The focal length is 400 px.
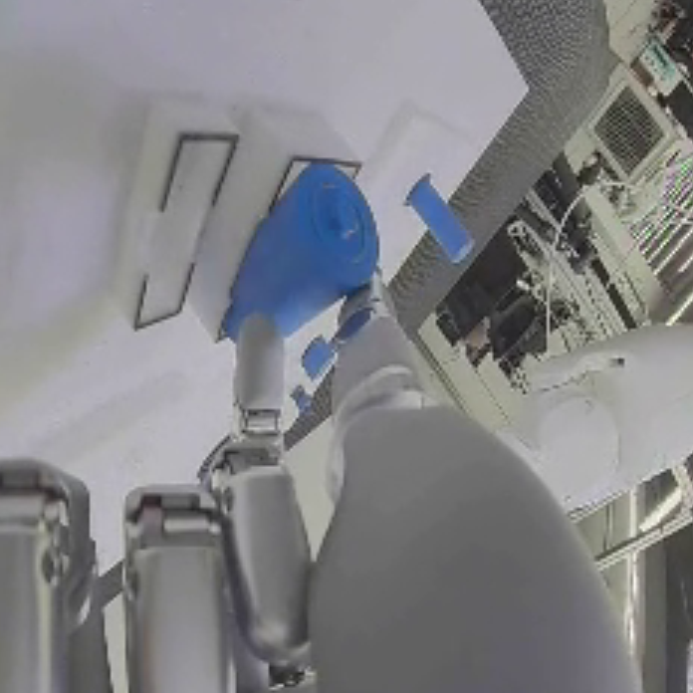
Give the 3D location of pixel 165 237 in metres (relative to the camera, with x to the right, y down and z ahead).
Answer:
(-0.047, -0.025, 0.101)

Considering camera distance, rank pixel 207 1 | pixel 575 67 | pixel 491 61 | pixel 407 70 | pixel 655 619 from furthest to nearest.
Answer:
pixel 655 619, pixel 575 67, pixel 491 61, pixel 407 70, pixel 207 1

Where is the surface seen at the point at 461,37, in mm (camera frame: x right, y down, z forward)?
(51, -113, 162)

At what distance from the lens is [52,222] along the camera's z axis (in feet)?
0.269

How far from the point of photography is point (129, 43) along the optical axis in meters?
0.071

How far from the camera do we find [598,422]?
29.8 centimetres

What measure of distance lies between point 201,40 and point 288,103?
3.9 cm

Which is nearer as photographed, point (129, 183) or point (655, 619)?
point (129, 183)

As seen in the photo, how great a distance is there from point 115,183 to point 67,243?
18mm

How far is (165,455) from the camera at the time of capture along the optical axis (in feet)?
0.780

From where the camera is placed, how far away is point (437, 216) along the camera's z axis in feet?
0.718

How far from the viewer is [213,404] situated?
9.57 inches

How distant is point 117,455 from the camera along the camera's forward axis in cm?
18.4

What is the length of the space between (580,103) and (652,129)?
2254mm

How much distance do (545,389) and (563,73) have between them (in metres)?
0.225

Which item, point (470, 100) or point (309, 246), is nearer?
point (309, 246)

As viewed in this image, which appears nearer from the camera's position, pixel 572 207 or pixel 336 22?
pixel 336 22

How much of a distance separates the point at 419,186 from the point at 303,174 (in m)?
0.125

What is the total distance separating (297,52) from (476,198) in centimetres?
32.1

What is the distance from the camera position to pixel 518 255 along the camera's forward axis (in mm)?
1654

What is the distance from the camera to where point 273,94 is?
113mm

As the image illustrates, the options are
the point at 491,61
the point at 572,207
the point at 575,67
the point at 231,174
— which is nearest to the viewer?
the point at 231,174

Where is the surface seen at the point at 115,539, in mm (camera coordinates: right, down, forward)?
(-176, 111, 256)
